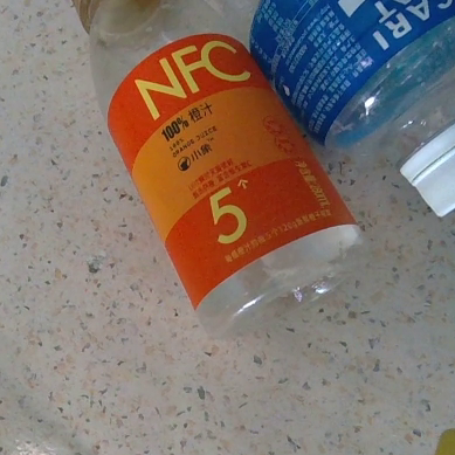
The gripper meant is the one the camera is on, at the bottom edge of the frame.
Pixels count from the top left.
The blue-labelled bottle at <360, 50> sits 12 cm from the gripper's fingertips.
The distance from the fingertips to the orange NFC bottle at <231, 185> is 7 cm.
